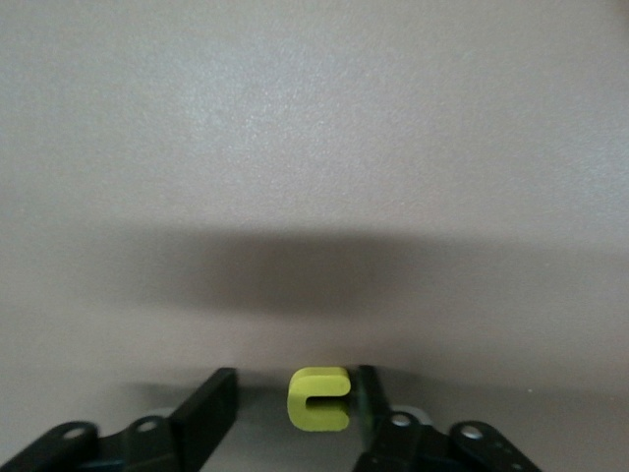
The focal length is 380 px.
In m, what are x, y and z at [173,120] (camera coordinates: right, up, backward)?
(-0.051, 0.042, -0.134)

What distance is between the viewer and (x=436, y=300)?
149 millimetres

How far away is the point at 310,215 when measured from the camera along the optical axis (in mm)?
142

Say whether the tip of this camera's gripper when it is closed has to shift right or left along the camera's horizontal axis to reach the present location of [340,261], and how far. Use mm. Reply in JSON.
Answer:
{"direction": "right", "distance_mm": 19}

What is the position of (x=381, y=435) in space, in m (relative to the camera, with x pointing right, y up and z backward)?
(0.018, -0.054, -0.105)

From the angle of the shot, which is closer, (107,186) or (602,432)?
(107,186)

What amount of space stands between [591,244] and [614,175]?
0.090 ft

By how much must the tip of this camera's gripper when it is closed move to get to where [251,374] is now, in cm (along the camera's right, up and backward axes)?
(-1.6, 1.0, 1.5)

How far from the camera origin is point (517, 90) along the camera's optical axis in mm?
139

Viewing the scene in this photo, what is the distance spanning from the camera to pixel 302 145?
0.138m

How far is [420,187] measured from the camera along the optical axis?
14.2 cm

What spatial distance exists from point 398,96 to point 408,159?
0.023 metres

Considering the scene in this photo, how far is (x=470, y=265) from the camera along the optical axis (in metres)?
0.147

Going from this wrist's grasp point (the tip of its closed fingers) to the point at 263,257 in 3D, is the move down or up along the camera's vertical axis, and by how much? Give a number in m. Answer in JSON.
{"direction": "up", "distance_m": 0.056}

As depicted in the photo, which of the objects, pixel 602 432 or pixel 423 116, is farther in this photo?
pixel 602 432

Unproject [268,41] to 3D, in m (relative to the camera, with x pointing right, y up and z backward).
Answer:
(-0.017, 0.069, -0.132)

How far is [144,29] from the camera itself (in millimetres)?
130

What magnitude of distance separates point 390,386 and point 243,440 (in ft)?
0.207

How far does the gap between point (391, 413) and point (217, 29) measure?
0.140 metres

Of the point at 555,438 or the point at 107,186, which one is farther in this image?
the point at 555,438

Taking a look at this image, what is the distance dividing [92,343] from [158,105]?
0.092 meters

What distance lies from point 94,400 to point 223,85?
0.130 meters

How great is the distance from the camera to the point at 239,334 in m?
0.146

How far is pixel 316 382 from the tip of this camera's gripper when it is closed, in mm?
23

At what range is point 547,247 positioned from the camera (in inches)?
5.83
